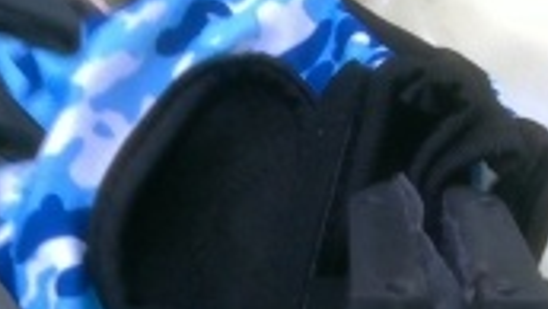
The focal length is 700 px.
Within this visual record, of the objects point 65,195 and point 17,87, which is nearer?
point 65,195

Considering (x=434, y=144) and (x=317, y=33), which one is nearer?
(x=434, y=144)

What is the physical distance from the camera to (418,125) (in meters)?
0.100

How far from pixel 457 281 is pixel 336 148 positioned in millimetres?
28

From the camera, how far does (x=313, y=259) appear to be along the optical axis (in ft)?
0.315

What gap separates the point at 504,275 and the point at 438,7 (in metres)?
0.169

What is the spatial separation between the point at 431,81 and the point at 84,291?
0.187ft

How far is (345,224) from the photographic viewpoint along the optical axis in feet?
0.324

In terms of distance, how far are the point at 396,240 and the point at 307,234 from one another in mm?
18

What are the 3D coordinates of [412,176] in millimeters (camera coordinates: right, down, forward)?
(20, 3, 100)

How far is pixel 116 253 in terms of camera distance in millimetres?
99

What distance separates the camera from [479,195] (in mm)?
94

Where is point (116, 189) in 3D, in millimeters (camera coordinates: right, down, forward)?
(-22, 5, 102)

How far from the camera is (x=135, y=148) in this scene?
107mm

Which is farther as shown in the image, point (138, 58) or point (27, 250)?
point (138, 58)

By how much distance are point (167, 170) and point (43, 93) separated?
1.25 inches

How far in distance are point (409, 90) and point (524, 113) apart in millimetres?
110

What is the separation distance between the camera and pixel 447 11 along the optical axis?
22.6cm

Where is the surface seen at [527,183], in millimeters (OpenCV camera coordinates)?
(38, 4, 101)

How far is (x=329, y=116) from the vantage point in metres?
0.103

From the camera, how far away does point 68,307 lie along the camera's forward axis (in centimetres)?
9.6
